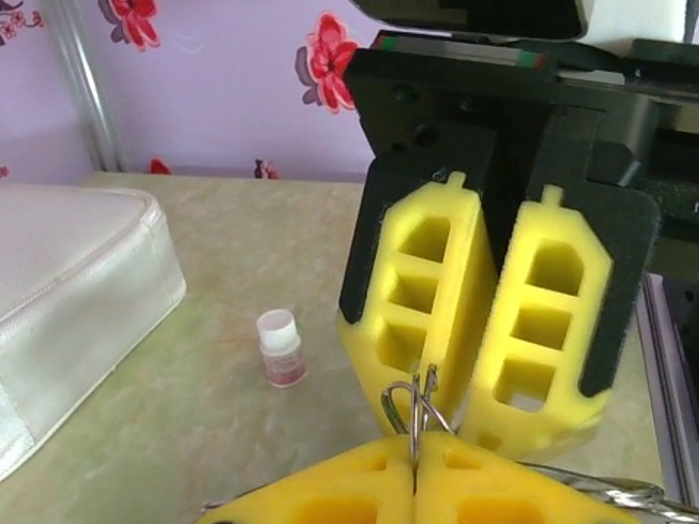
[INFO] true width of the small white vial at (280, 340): 0.027 m
